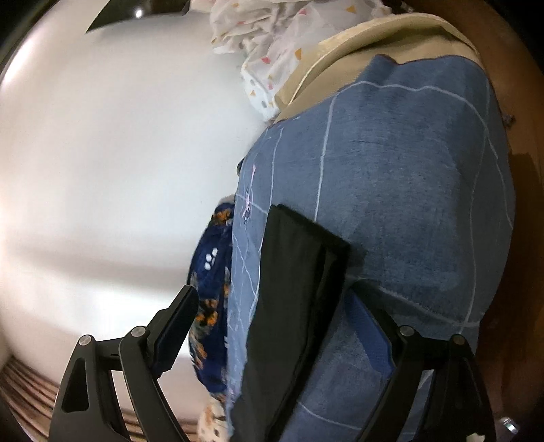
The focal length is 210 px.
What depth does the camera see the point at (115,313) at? 28.1 inches
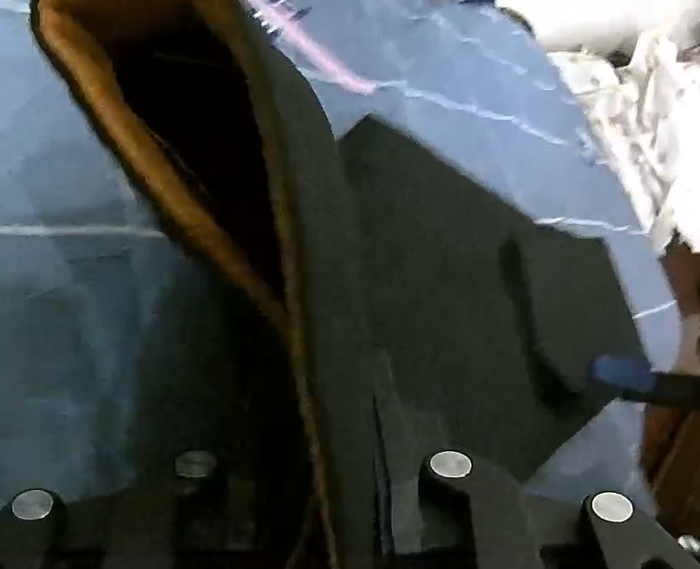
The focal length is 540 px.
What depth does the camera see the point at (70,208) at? 7.7 inches
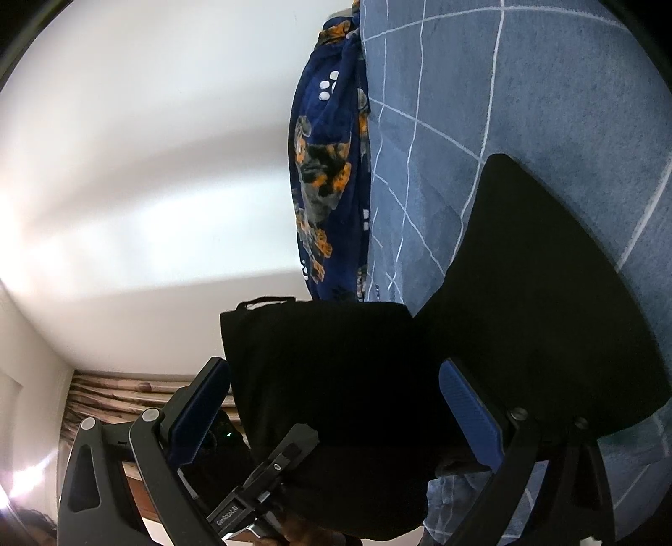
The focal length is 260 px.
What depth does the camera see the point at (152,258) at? 29.6 inches
